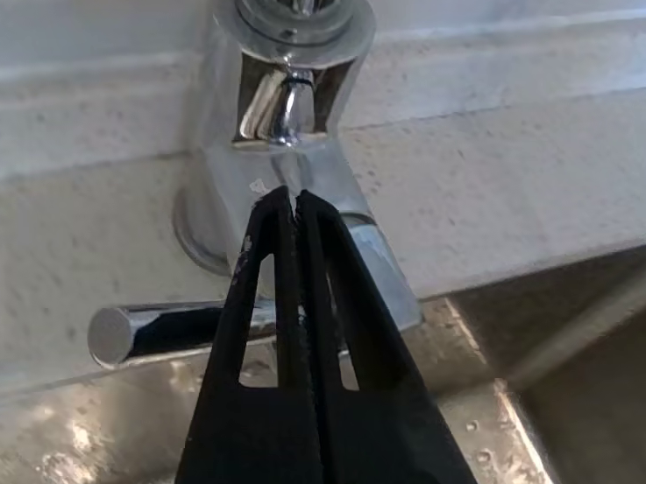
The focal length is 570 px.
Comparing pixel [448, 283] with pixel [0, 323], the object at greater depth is pixel [448, 283].
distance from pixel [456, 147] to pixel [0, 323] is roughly 26.0 centimeters
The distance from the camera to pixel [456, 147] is 34.5 centimeters.
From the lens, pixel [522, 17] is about 31.1 centimeters away.
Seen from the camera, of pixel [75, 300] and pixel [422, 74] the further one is pixel [422, 74].
